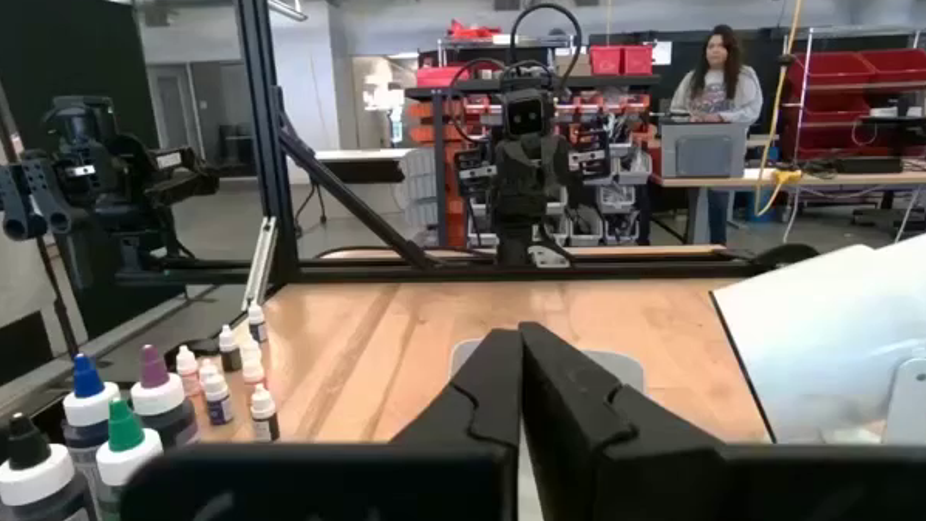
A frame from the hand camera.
1. For alignment with the black-tipped bottle at column 45, row 500, how should the TCP move sideways and vertically in the tool frame?
[A] right 21.0 cm / up 13.5 cm [B] right 21.0 cm / down 13.5 cm [C] left 21.0 cm / up 13.5 cm [D] left 21.0 cm / down 13.5 cm
D
2. Shift the hand to face the blue-tipped bottle at column 90, row 398: how much over and up or down?
[A] left 23.8 cm / up 13.0 cm [B] left 23.8 cm / down 13.0 cm [C] right 23.8 cm / down 13.0 cm [D] right 23.8 cm / up 13.0 cm
B
3. How far in front of the end effector tip, along its axis, is the blue-tipped bottle at column 90, row 398?
[A] 15.2 cm [B] 28.7 cm [C] 54.3 cm [D] 102.6 cm
A
4. Give the along-axis distance from the fingertip plane to the black-tipped bottle at column 45, row 500.
[A] 5.6 cm [B] 8.2 cm [C] 17.5 cm [D] 11.9 cm
B
